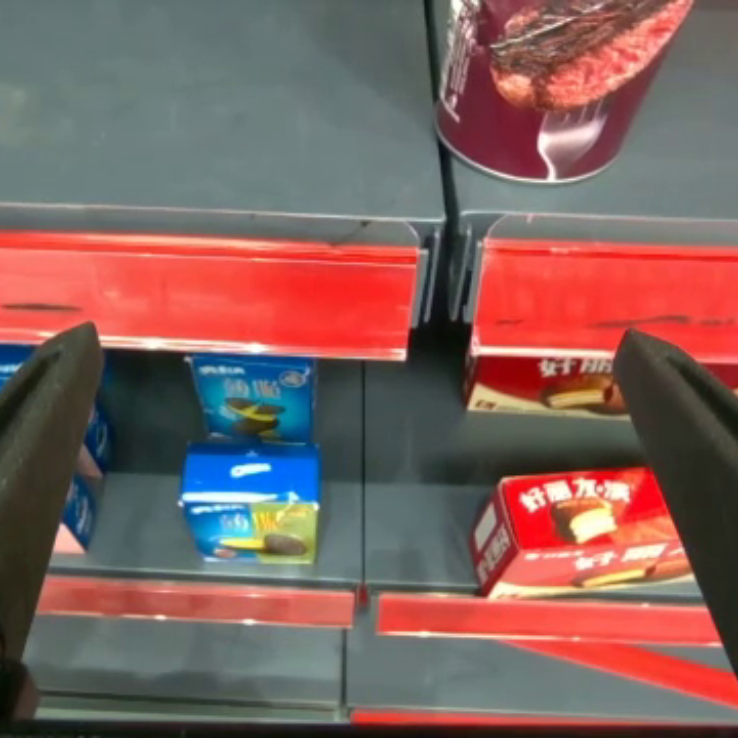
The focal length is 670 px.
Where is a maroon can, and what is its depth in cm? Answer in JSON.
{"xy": [552, 62], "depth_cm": 18.3}
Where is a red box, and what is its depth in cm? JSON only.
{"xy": [575, 534], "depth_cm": 44.6}
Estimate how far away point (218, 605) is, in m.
0.540
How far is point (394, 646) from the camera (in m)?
0.614
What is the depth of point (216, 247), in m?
0.215
